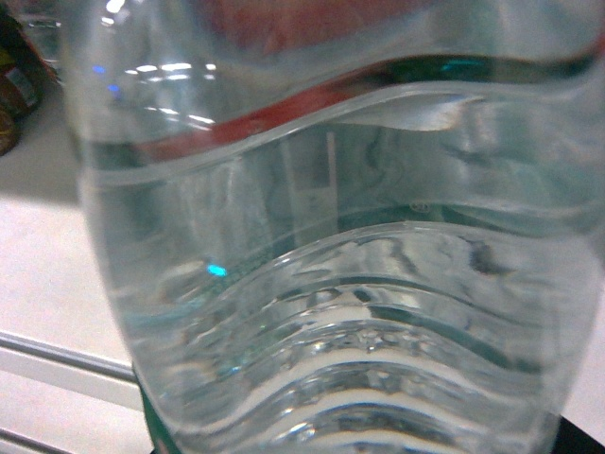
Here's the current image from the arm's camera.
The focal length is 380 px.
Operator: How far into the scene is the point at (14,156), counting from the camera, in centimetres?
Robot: Roughly 37.4cm.
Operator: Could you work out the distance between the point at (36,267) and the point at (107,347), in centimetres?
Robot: That's roughly 10.2cm.
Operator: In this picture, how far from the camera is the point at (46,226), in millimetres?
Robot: It's 303mm away.
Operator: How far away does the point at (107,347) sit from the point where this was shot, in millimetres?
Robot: The camera is 232mm from the point at (107,347).
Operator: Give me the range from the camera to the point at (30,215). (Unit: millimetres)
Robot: I'd say 315mm.
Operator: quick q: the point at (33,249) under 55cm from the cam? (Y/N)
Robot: Y
